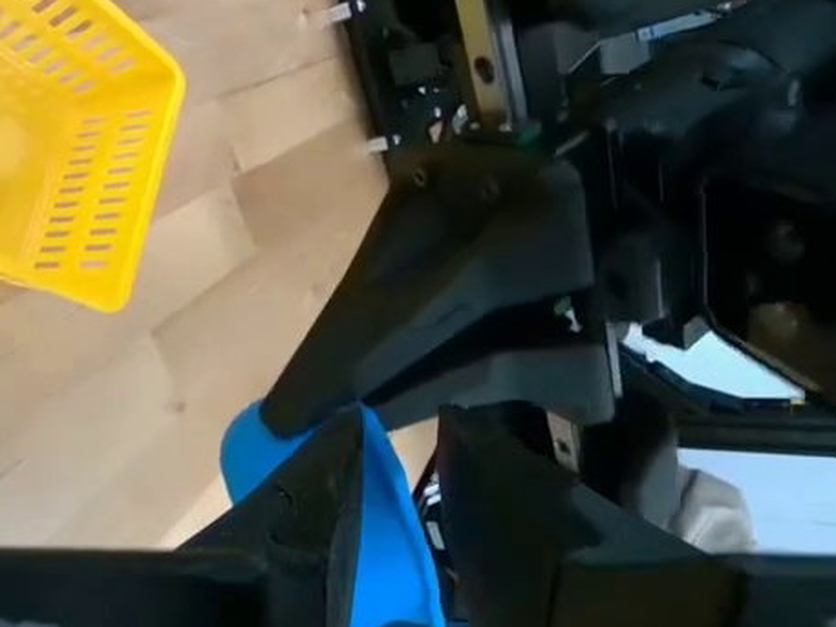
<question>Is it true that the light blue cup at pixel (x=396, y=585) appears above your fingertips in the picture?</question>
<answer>No.</answer>
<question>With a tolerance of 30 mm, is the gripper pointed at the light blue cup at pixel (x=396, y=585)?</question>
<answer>No.</answer>
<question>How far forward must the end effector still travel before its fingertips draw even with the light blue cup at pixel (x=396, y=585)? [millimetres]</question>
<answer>Approximately 6 mm.</answer>
